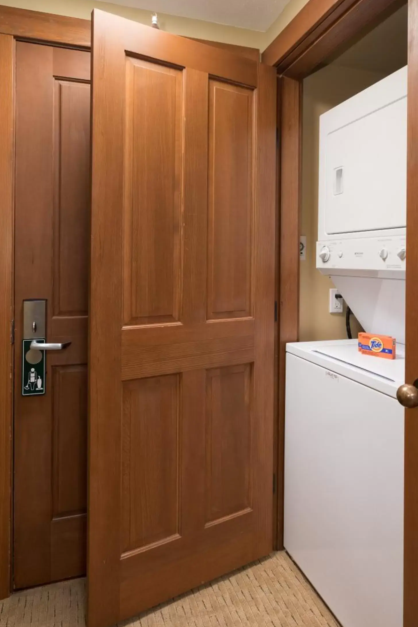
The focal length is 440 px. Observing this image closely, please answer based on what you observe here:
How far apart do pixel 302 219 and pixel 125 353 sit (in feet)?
3.58

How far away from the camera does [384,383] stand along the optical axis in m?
1.29

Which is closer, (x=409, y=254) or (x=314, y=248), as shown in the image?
(x=409, y=254)

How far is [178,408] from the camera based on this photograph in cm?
166

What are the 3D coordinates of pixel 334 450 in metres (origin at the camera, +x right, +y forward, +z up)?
(0.43, 1.56, -0.47)

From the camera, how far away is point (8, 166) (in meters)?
1.60

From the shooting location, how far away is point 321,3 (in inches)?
55.0

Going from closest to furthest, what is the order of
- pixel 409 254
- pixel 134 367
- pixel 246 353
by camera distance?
pixel 409 254, pixel 134 367, pixel 246 353

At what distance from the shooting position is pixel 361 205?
1.46 meters

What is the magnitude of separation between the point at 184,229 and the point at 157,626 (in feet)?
4.51

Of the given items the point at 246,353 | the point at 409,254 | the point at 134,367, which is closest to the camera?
the point at 409,254

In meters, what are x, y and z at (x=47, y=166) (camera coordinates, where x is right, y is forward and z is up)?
(-0.63, 1.67, 0.58)

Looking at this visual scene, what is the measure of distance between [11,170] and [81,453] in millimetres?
1151

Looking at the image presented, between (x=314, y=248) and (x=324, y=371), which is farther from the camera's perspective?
(x=314, y=248)

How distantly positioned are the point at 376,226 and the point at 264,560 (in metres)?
1.46

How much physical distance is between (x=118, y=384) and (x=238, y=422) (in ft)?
1.84

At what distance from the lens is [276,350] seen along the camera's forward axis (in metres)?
1.91

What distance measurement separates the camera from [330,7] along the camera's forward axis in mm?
1352

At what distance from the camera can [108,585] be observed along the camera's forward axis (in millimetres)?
1559

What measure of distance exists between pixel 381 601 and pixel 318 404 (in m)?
0.59

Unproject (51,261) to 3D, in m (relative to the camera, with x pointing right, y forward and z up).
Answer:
(-0.62, 1.72, 0.21)

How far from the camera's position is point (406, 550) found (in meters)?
1.19
